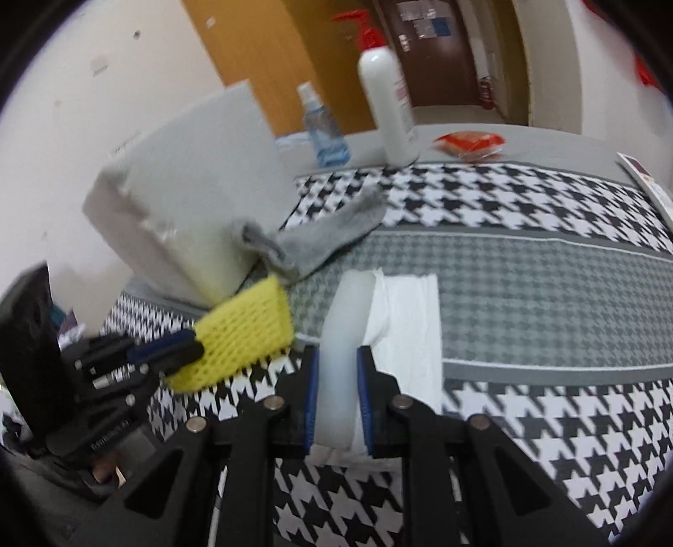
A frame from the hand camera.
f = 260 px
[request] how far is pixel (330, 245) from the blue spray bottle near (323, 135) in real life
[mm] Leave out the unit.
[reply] 200
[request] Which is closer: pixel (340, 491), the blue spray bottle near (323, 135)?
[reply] pixel (340, 491)
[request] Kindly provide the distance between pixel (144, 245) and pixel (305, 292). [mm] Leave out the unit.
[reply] 140
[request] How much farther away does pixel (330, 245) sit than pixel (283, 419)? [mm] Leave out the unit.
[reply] 129
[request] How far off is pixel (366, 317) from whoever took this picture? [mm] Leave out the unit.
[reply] 135
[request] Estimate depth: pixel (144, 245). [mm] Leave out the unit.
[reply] 165
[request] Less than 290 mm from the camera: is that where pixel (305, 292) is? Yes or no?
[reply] yes
